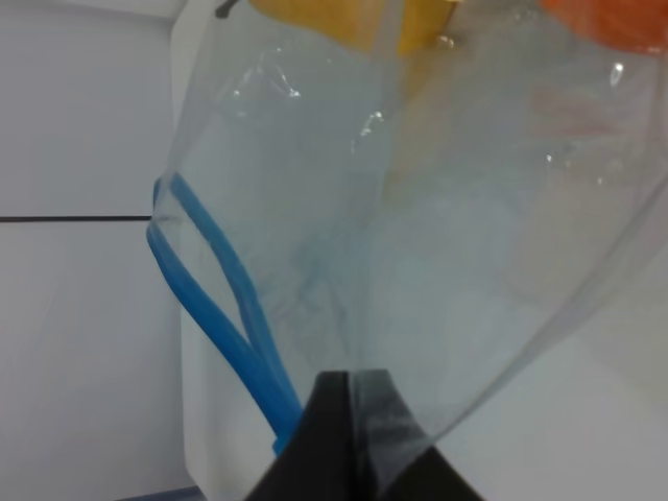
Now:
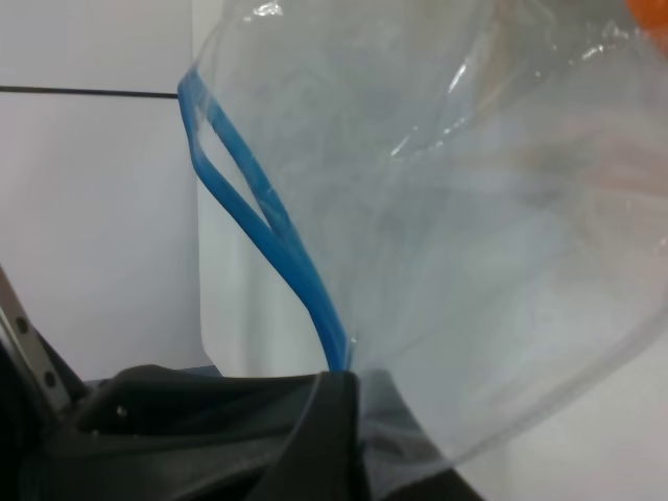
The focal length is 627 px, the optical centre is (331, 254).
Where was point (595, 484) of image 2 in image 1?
out of view
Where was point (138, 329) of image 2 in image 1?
[118, 452]
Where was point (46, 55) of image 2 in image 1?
[30, 188]
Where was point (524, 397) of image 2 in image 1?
out of view
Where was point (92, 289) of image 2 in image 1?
[72, 413]
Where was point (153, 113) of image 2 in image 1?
[134, 235]
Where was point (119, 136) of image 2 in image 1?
[100, 259]
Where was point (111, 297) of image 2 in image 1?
[91, 421]
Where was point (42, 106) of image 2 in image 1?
[25, 236]
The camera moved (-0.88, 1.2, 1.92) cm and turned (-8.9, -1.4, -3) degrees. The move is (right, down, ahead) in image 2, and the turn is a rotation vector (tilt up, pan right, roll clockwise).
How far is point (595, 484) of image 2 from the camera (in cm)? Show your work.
In image 1: out of view, so can't triangulate
Estimated depth ≈ 24.0 cm
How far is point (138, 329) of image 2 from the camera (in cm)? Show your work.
In image 1: (118, 452)
Lens distortion: small
With the camera's turn undone = (118, 452) rotated by (8.9, 1.4, 3) degrees = (135, 338)
Parallax in y = 338 - 329 = 9 px, too small to triangulate
Estimated depth ≈ 78.9 cm
